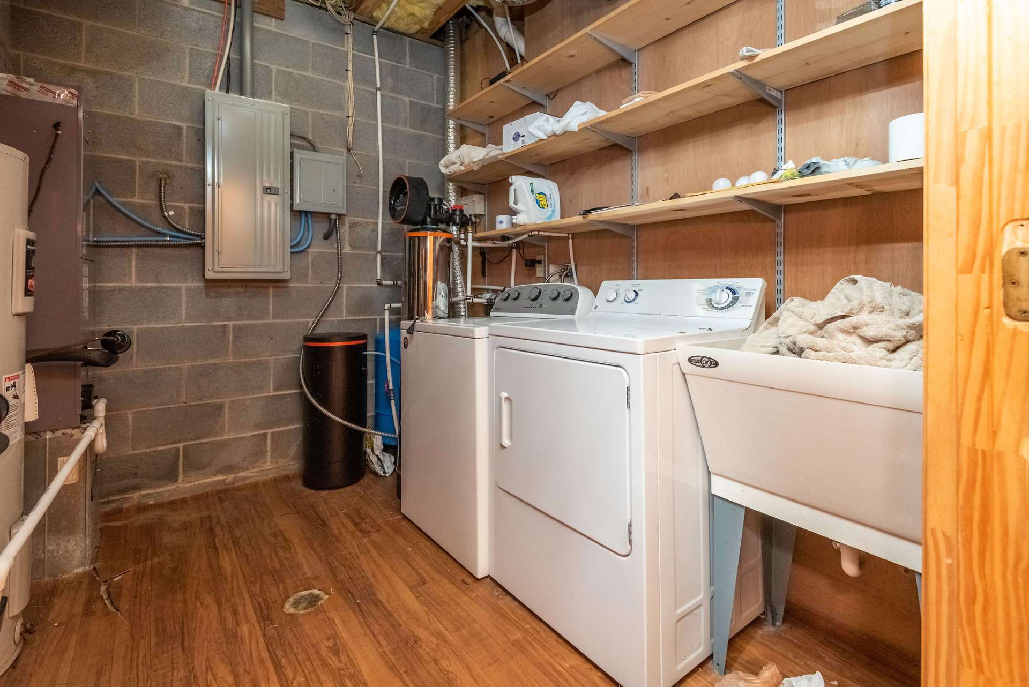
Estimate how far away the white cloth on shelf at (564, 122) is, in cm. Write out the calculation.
Opposite edges: (532, 136), (596, 106)
Actual size ≈ 28.9 cm
Size in the image = √((596 - 532)² + (136 - 106)²) = 71 px
Focal length ≈ 510 px
Depth = focal length × actual size / size in the image = 510 × 28.9 / 71 = 207.6 cm
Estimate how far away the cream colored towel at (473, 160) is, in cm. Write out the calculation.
Opposite edges: (438, 164), (502, 148)
Actual size ≈ 35.4 cm
Size in the image = √((502 - 438)² + (164 - 148)²) = 66 px
Depth = focal length × actual size / size in the image = 510 × 35.4 / 66 = 273.5 cm
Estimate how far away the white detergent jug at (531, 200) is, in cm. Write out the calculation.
Opposite edges: (508, 200), (560, 200)
Actual size ≈ 24.1 cm
Size in the image = 560 - 508 = 52 px
Depth = focal length × actual size / size in the image = 510 × 24.1 / 52 = 236.4 cm
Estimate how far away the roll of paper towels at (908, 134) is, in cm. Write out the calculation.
Opposite edges: (906, 115), (906, 160)
Actual size ≈ 10.8 cm
Size in the image = 160 - 115 = 45 px
Depth = focal length × actual size / size in the image = 510 × 10.8 / 45 = 122.4 cm
